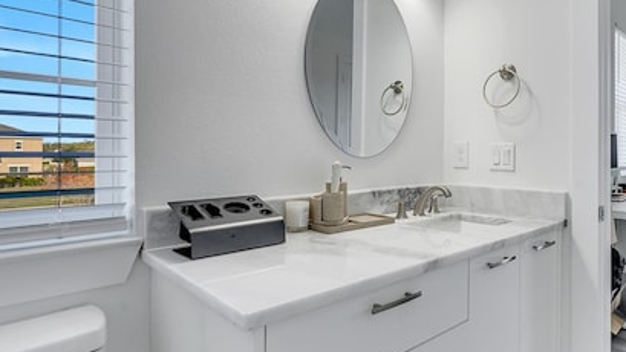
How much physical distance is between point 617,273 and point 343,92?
198 centimetres

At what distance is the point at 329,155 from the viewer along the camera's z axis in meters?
1.57

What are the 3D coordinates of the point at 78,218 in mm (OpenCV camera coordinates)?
(-561, 98, 1161)

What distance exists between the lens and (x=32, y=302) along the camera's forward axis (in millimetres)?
1090

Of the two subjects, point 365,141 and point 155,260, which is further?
point 365,141

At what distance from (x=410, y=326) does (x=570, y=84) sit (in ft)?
3.73

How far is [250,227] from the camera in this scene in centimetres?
120

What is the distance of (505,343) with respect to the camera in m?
1.31

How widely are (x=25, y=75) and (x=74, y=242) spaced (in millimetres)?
402

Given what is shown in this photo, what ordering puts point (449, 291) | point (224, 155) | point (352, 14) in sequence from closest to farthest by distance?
point (449, 291)
point (224, 155)
point (352, 14)

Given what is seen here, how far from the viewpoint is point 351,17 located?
1.60m

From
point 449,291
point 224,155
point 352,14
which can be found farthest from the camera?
point 352,14

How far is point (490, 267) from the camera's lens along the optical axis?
124 cm

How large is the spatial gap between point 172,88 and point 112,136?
7.6 inches

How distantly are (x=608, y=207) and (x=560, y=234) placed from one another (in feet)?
0.73

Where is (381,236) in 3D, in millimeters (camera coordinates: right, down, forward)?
(227, 191, 1355)

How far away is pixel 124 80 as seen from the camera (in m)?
1.19

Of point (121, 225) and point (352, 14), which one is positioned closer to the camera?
point (121, 225)

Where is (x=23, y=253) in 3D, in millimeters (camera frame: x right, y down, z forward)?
(-615, 162, 1053)

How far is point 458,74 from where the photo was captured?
6.20 feet

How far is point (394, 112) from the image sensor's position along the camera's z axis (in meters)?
1.76

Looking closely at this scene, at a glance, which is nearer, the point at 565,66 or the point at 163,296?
the point at 163,296

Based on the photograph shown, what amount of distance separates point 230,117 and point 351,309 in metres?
0.70
